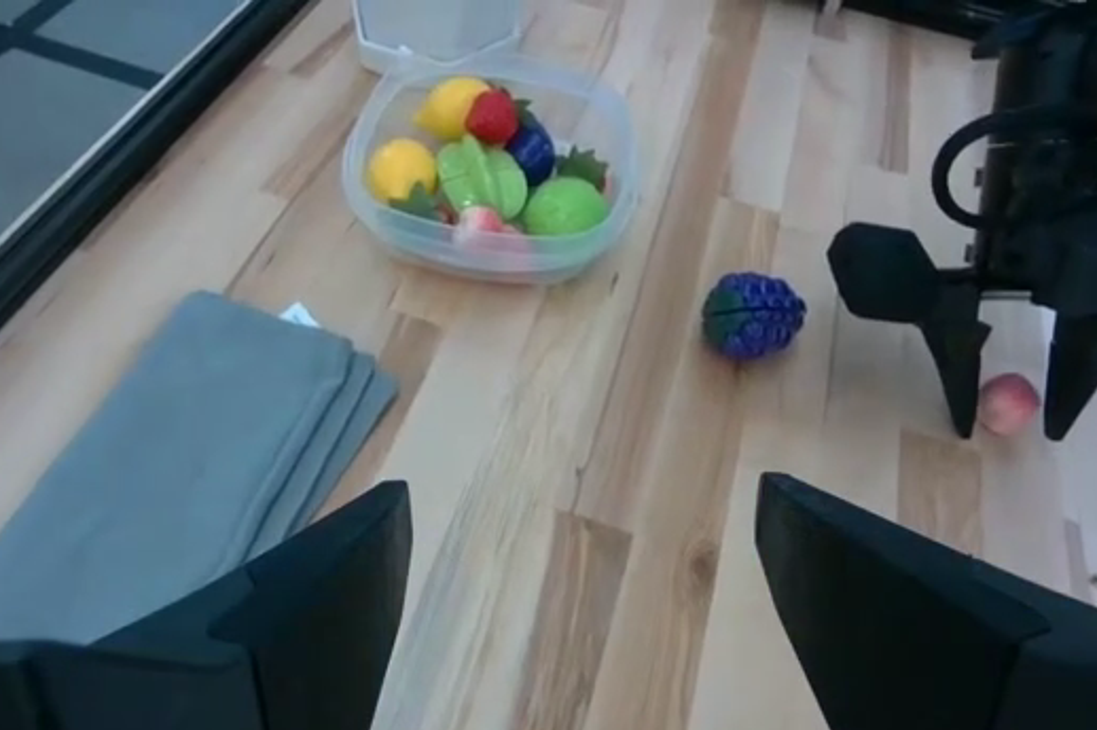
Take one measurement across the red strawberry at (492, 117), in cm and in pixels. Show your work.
Actual size: about 3.1 cm
Edges: (492, 89), (492, 142)
Size in pixels = 142 - 89 = 53 px
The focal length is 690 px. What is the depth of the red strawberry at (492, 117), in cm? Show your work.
Depth = focal length * actual size / size in pixels = 690 * 3.1 / 53 = 40.4 cm
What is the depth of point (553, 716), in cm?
29.8
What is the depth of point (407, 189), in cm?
40.0
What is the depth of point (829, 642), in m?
0.085
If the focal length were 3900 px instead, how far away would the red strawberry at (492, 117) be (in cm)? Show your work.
Depth = focal length * actual size / size in pixels = 3900 * 3.1 / 53 = 228.1 cm
